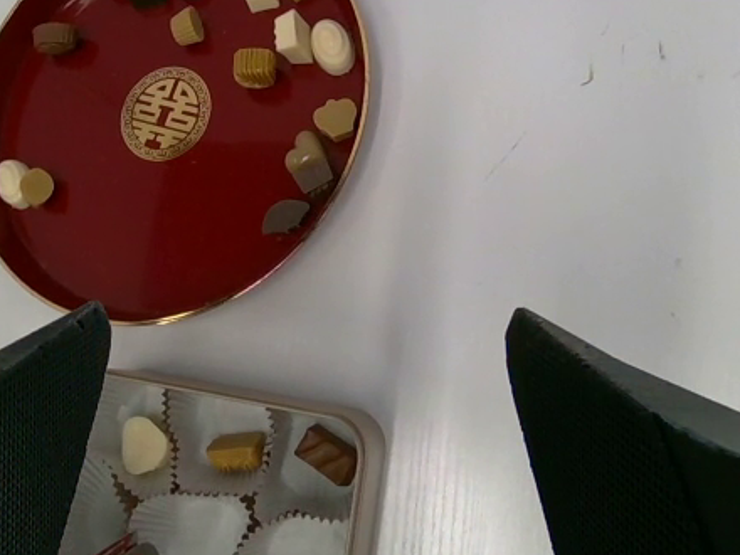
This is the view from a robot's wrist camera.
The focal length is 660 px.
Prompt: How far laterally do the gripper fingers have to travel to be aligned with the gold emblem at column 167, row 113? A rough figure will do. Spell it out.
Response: one hundred three millimetres to the left

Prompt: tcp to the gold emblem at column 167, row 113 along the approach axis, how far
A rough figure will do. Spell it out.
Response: two hundred eighty-three millimetres

